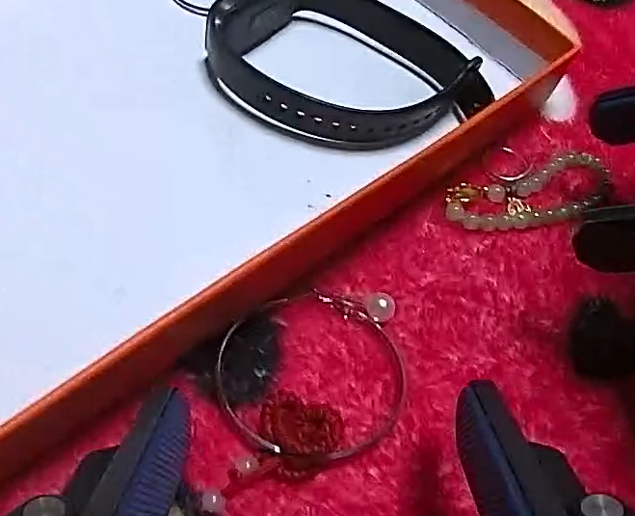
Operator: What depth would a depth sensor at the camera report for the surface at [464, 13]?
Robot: around 22.7 cm
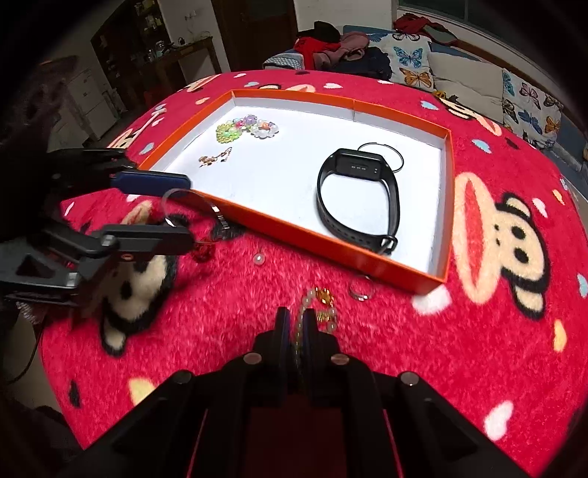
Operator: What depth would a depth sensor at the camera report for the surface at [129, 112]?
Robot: around 288.7 cm
